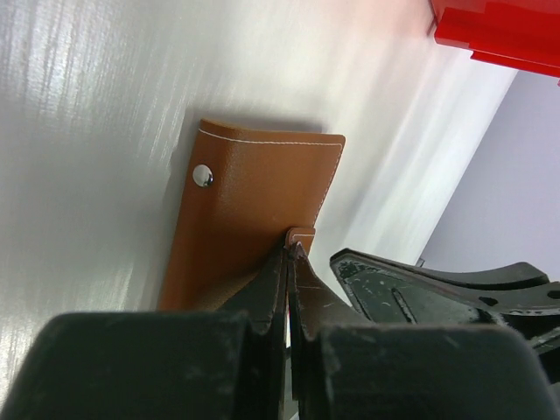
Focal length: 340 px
Q1. what is distance between the point at (22, 202) and the point at (68, 79)
Give it in mm.
A1. distance from the point at (22, 202) to the point at (68, 79) is roughly 27 millimetres

Q2. Tell me the distance from the viewpoint to the point at (68, 79). Give it in mm.
A2. The photo places the point at (68, 79) at a depth of 65 millimetres.

Q3. Is the camera more than 470 millimetres away from the point at (371, 291)? (yes/no)
A3. No.

Q4. How far from the camera would you say the point at (387, 28) is (mm)?
A4. From the look of it, the point at (387, 28) is 146 millimetres from the camera.

Q5. The point at (22, 202) is how far from the camera (mm)?
A5. Measured from the camera, the point at (22, 202) is 69 millimetres away.

Q6. How far from the point at (371, 291) is the point at (387, 28) (mm)?
A6. The direct distance between the point at (387, 28) and the point at (371, 291) works out to 130 millimetres.

Q7. Tell me which of the point at (527, 111) and the point at (342, 185) sits nearer to the lens.
A7. Comparing the point at (527, 111) with the point at (342, 185), the nearer to the camera is the point at (342, 185).

